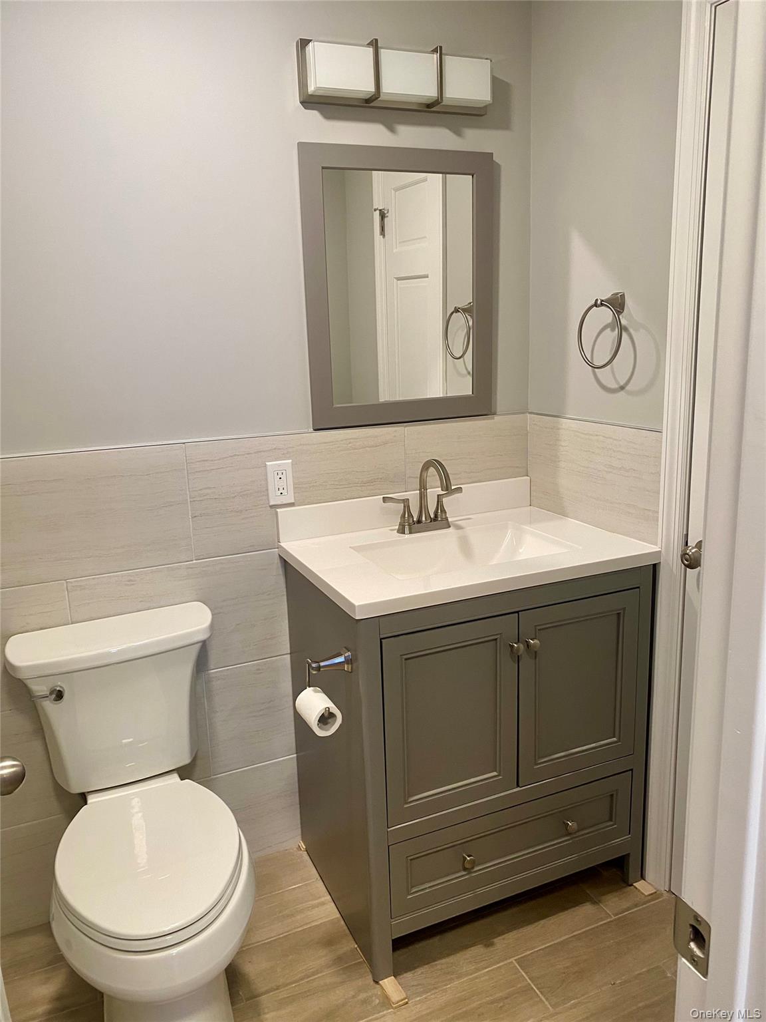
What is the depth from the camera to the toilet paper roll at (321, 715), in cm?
163.4
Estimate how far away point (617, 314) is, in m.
1.846
